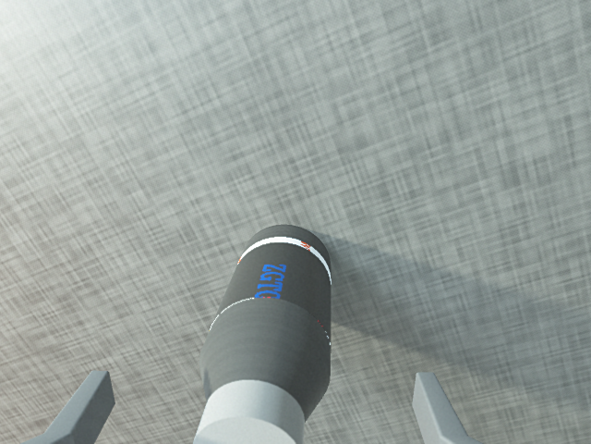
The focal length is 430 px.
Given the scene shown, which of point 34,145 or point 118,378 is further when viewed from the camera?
point 118,378

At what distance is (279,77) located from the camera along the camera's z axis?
0.18 metres

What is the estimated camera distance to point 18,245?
22.3 centimetres

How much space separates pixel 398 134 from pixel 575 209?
0.09 metres

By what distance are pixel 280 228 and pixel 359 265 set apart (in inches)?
1.74

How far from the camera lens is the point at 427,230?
20.2 cm

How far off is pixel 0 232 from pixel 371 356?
0.676ft

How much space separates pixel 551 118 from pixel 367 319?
125 millimetres

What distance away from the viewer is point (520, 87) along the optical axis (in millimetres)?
175

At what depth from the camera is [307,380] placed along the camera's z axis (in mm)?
131

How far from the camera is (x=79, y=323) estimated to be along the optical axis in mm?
239

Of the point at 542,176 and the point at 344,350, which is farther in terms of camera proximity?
the point at 344,350

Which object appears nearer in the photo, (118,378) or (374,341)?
(374,341)

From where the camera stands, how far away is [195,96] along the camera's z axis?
0.19 meters

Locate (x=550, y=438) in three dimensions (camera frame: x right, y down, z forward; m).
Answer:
(0.147, 0.124, 0.245)

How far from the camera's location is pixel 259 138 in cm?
19.1

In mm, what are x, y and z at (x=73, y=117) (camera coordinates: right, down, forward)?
(-101, -48, 194)
